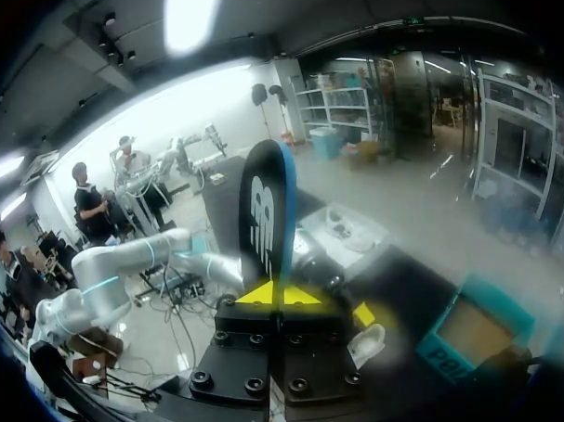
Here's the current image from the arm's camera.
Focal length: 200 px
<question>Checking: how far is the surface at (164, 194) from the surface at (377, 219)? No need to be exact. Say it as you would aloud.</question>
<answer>Fourteen feet.</answer>
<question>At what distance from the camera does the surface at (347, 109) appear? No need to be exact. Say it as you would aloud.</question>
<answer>Eleven feet.</answer>
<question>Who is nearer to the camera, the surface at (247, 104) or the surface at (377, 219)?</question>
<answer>The surface at (377, 219).</answer>
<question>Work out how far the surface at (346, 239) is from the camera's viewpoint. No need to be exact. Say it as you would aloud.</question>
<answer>Three feet.</answer>
